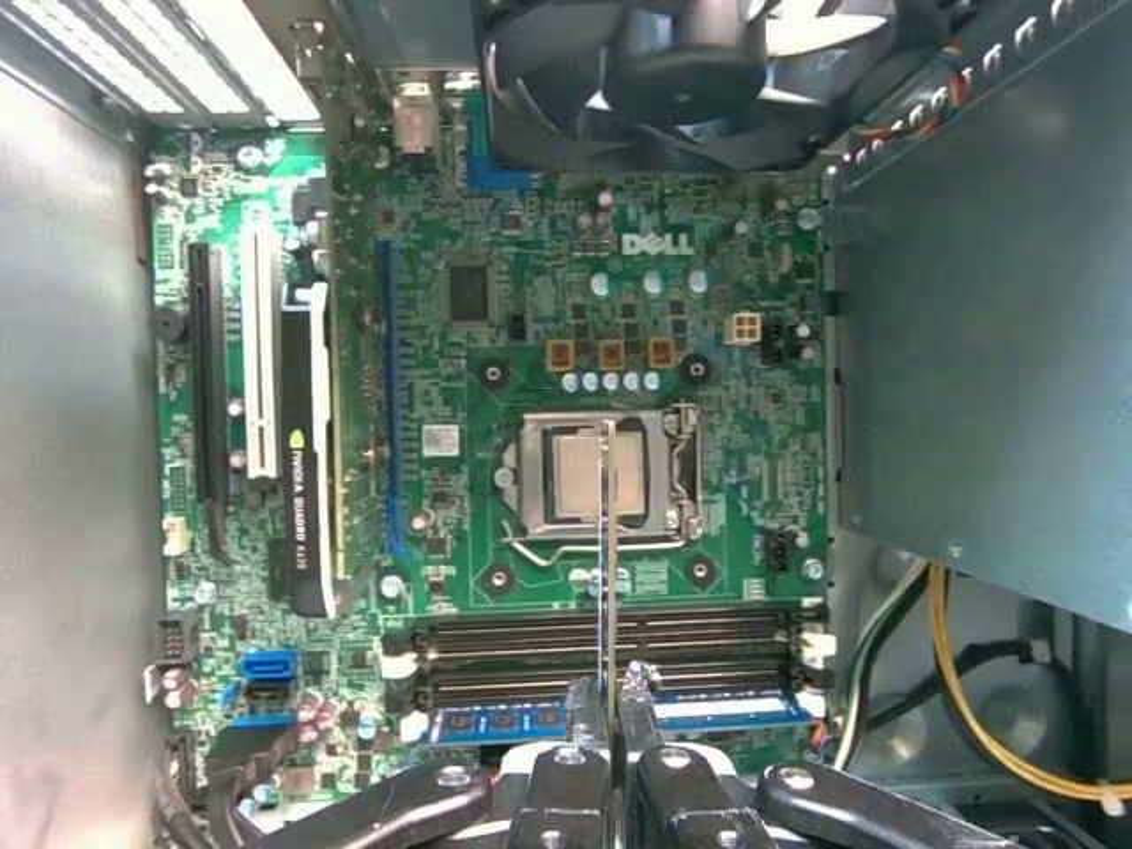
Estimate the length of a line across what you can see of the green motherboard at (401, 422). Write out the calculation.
Physical span: about 24.3 cm
Edges: (160, 431), (825, 407)
Span in pixels = sqrt((825 - 160)^2 + (431 - 407)^2) = 665 px
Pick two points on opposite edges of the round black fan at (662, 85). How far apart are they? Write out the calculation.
Physical span: about 9.3 cm
Edges: (485, 85), (895, 85)
Span in pixels = 895 - 485 = 410 px
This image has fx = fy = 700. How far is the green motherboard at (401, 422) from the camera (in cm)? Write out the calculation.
Depth = focal length * physical span / span in pixels = 700 * 24.3 / 665 = 25.6 cm
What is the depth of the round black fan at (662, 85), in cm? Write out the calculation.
Depth = focal length * physical span / span in pixels = 700 * 9.3 / 410 = 15.9 cm
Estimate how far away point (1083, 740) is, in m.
0.279
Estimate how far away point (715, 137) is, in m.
0.197
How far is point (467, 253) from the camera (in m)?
0.254
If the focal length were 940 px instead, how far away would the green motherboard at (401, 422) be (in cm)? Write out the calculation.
Depth = focal length * physical span / span in pixels = 940 * 24.3 / 665 = 34.3 cm
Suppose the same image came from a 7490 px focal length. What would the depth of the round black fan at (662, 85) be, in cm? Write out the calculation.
Depth = focal length * physical span / span in pixels = 7490 * 9.3 / 410 = 169.9 cm
